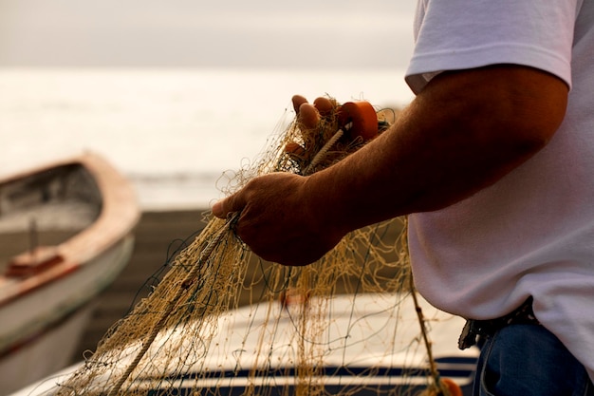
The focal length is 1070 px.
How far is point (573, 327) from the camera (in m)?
1.087
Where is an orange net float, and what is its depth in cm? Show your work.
Location: (359, 120)
Edges: (341, 105), (377, 135)
Span in the image = √((377 - 341)² + (135 - 105)²) = 47 px
Actual span ≈ 6.1 cm
Depth = focal length · actual span / span in the image = 1070 · 6.1 / 47 = 138.9 cm
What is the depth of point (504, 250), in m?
1.151
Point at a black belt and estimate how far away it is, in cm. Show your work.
Location: (496, 324)
Edges: (458, 339), (532, 311)
Span in the image = √((532 - 458)² + (339 - 311)²) = 79 px
Actual span ≈ 9.0 cm
Depth = focal length · actual span / span in the image = 1070 · 9.0 / 79 = 121.9 cm
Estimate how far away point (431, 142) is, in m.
1.044
